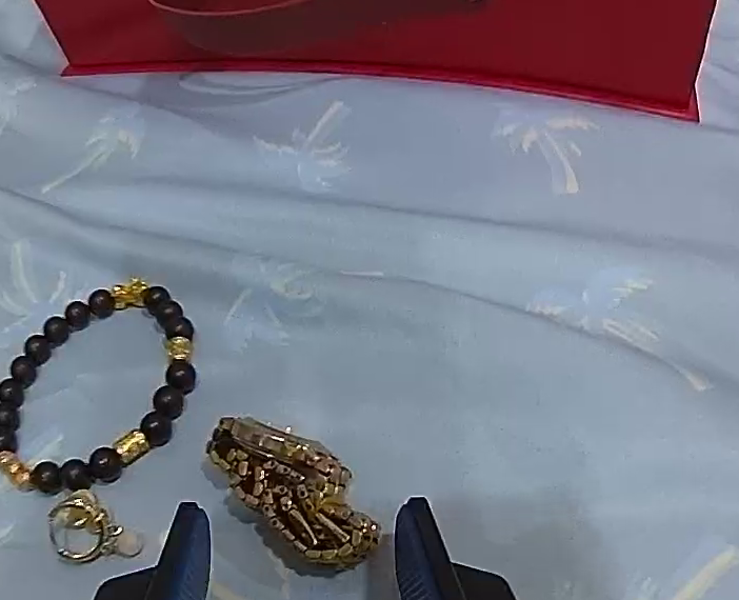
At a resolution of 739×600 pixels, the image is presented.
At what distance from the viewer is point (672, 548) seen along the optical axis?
12.4 centimetres

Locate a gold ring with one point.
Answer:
(83, 525)

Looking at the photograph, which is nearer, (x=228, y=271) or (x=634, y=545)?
(x=634, y=545)

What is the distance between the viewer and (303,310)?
17.6 centimetres

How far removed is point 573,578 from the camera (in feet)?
0.401

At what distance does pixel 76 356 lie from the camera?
0.173 meters

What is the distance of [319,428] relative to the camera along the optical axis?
0.498 ft

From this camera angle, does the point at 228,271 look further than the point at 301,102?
No

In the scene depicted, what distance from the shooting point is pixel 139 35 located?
29.6 cm

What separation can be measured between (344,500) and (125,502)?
0.054 m

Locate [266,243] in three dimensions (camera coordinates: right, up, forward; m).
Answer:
(-0.031, 0.017, 0.198)

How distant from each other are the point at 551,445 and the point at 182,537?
0.085 meters

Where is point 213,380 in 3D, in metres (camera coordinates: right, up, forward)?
(-0.040, -0.020, 0.164)

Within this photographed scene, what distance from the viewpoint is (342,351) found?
166mm

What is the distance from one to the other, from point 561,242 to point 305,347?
84 millimetres

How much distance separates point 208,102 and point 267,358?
152mm

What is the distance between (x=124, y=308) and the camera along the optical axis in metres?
0.184

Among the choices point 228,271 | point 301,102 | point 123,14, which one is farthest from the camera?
point 123,14
